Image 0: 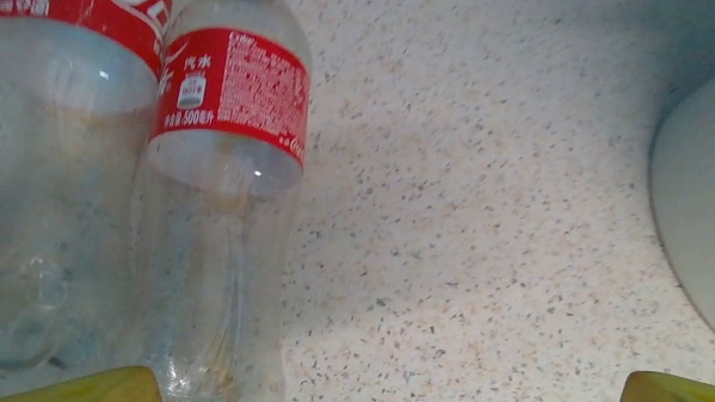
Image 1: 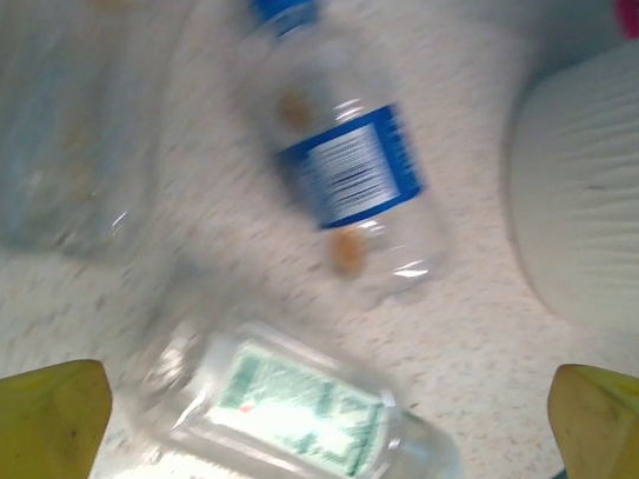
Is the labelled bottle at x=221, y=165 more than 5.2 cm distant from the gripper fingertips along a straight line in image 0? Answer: yes
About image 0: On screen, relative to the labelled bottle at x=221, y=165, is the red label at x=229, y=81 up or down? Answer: up
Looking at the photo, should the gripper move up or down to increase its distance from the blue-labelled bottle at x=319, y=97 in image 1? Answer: down
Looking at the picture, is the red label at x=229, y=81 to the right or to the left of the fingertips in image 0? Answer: left
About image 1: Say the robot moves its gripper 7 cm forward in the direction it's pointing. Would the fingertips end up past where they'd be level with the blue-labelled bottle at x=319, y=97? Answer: no
